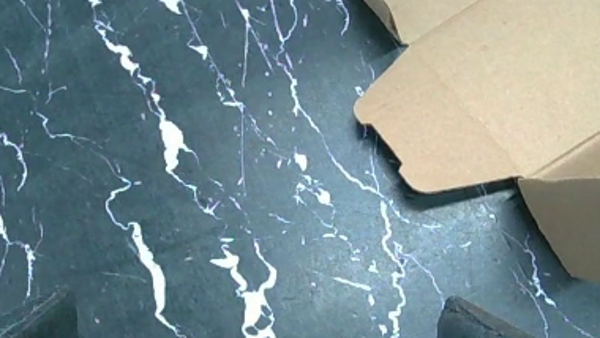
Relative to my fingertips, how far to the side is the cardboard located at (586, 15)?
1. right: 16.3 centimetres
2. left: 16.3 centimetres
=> 1. right: 16.3 centimetres
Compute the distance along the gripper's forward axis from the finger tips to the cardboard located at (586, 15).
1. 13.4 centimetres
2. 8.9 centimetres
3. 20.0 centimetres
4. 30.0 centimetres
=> 3. 20.0 centimetres
